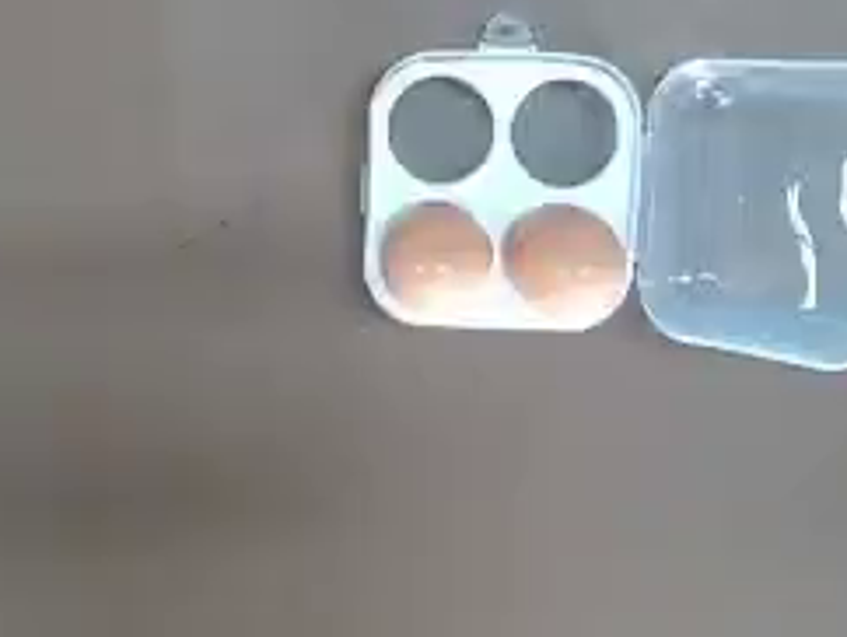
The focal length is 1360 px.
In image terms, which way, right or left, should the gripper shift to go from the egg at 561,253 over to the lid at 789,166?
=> Right.
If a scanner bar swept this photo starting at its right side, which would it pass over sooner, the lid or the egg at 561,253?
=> The lid.
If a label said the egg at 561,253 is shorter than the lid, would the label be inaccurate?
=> No.
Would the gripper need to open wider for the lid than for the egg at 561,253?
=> Yes.
